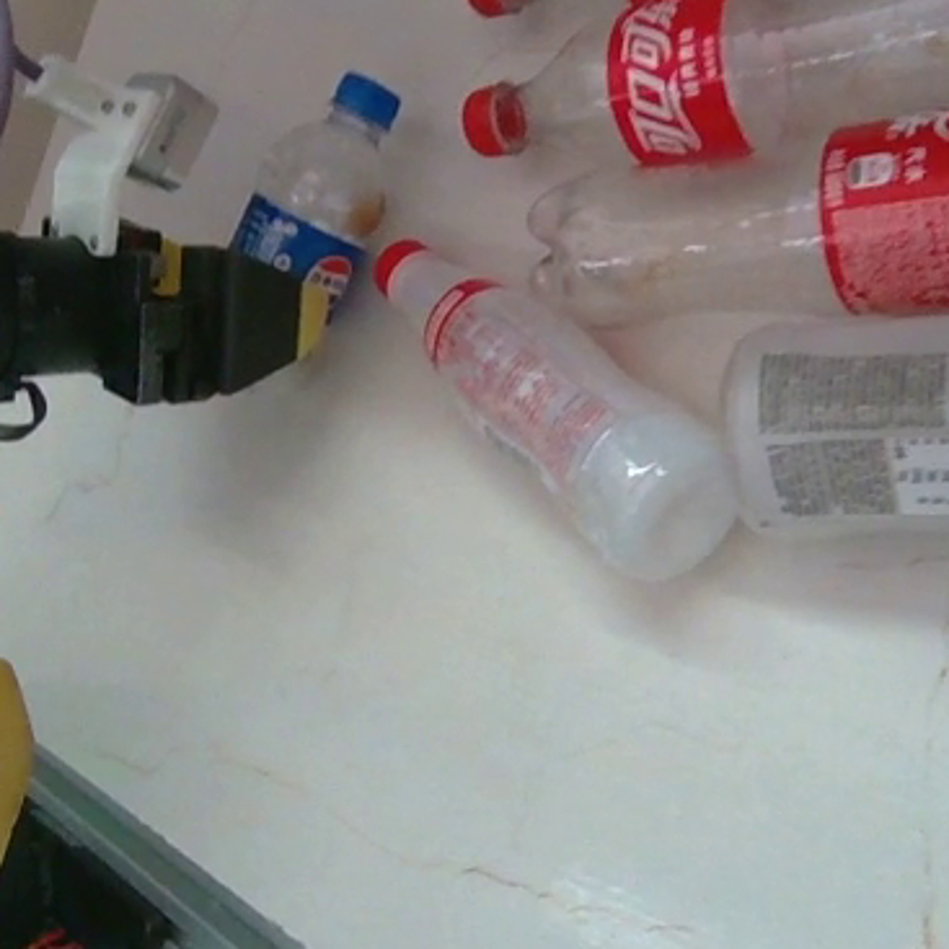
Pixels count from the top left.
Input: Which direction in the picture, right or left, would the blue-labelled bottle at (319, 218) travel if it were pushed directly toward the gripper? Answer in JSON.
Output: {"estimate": "right"}
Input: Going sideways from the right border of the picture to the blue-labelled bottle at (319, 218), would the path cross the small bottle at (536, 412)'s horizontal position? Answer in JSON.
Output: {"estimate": "yes"}
